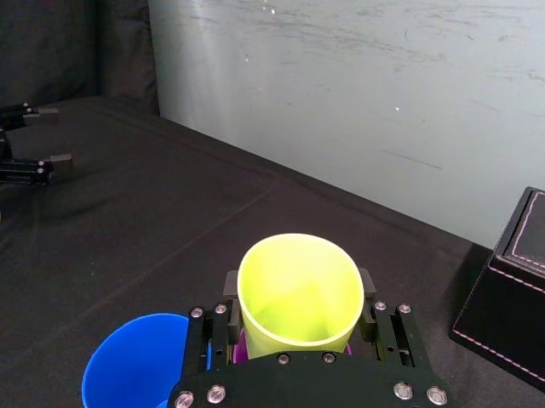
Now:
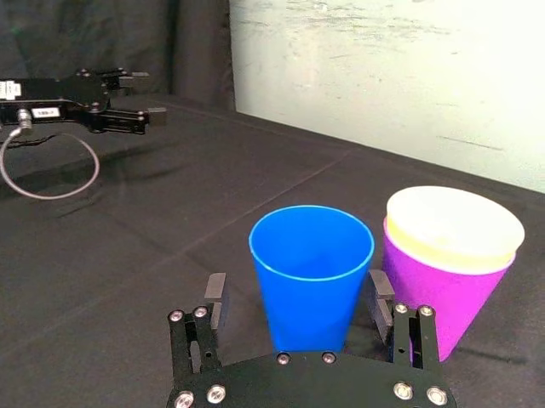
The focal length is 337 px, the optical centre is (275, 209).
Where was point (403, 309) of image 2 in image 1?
on the gripper
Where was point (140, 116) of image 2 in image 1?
[40, 167]
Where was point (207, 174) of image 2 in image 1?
[128, 212]
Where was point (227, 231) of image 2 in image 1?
[133, 290]
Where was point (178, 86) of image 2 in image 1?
[124, 86]
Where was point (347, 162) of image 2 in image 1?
[276, 195]
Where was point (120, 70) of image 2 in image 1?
[25, 106]
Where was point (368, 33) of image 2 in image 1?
[315, 41]
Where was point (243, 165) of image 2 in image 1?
[169, 199]
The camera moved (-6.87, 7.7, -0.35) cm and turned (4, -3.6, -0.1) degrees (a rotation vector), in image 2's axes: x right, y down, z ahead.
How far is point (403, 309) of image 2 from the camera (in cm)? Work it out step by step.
Match in image 1: it moves with the camera, so can't triangulate
Depth by eye ~ 15.5 cm
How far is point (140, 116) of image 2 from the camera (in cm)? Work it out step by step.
Match in image 1: (40, 167)
Lens distortion: small
Without the rotation = (40, 167) rotated by (-4, 3.6, 0.1) degrees = (72, 192)
Disparity in y = 192 - 116 = 76 px
Pixels from centre = 192 - 209 = -17 px
Depth = (focal length * move down - pixels from centre * move ahead) / disparity = (337 * 7.7 - (-17) * (-0.35)) / 76 = (2594.9 - 5.95) / 76 = 2588.95 / 76 = 34.1 cm
